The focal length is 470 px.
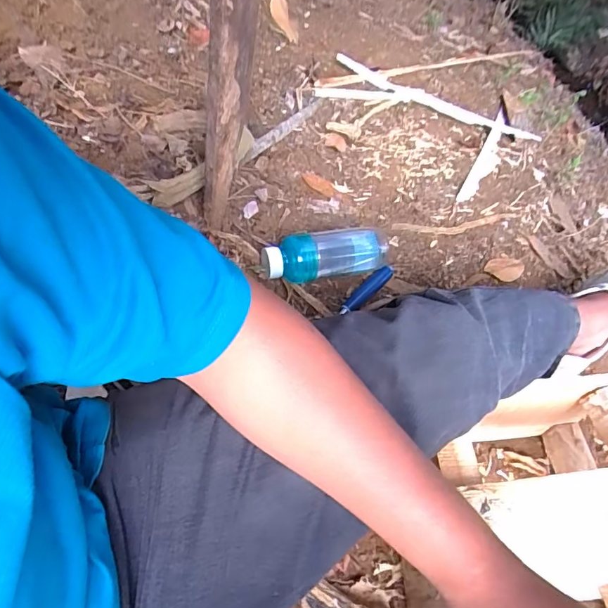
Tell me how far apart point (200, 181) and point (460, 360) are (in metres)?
0.50

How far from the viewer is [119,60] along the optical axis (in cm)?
90.1

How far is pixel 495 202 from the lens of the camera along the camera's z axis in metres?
1.01

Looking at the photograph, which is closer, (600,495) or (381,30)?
(600,495)

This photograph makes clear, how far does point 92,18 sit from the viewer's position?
0.93 metres

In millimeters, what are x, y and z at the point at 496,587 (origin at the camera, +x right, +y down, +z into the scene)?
(101, 149, 248)

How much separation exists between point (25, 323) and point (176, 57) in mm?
999

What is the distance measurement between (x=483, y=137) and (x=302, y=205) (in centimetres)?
67.0

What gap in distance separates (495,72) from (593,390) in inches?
80.17

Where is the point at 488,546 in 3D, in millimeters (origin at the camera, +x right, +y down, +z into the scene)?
(102, 134, 261)

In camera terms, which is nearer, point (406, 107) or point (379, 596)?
point (379, 596)

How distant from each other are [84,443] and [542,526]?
387 mm

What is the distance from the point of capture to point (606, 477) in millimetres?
448

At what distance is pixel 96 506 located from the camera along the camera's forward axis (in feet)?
1.00

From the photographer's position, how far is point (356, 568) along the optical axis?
1.804 feet

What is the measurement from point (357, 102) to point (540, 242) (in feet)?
1.77

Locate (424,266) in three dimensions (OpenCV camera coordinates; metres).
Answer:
(0.215, -0.066, 0.837)

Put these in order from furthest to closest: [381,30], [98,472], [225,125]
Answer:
[381,30]
[225,125]
[98,472]

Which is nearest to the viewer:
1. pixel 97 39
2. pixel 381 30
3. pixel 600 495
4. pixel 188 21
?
pixel 600 495

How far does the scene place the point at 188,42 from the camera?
1.06 metres

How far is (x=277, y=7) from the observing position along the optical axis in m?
1.39

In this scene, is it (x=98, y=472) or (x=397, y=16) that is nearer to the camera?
(x=98, y=472)

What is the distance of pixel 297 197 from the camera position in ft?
2.80
